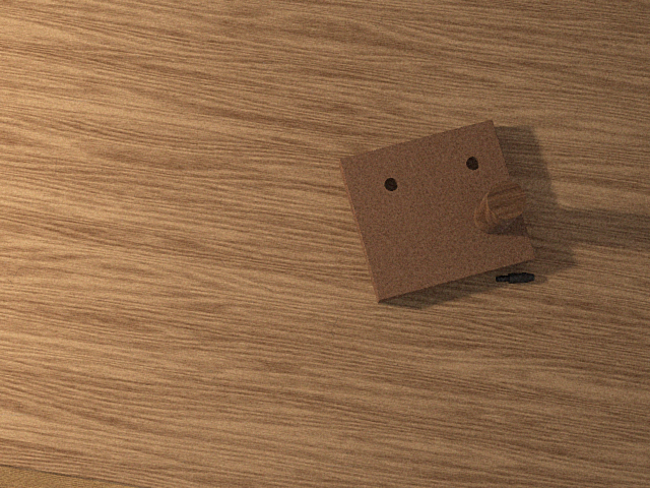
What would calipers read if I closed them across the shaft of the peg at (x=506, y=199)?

31 mm

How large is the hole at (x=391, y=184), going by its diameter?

12 mm

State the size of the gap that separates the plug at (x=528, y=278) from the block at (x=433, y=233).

4 mm

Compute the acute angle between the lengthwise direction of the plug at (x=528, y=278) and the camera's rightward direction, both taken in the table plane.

3°

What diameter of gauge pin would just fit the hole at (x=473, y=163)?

12 mm

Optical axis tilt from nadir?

10°

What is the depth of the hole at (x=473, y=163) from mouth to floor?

8 mm

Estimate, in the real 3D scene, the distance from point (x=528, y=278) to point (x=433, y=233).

91 mm

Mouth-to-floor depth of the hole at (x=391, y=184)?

10 mm

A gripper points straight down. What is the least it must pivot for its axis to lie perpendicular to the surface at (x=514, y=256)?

1°

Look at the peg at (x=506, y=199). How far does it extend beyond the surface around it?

62 mm

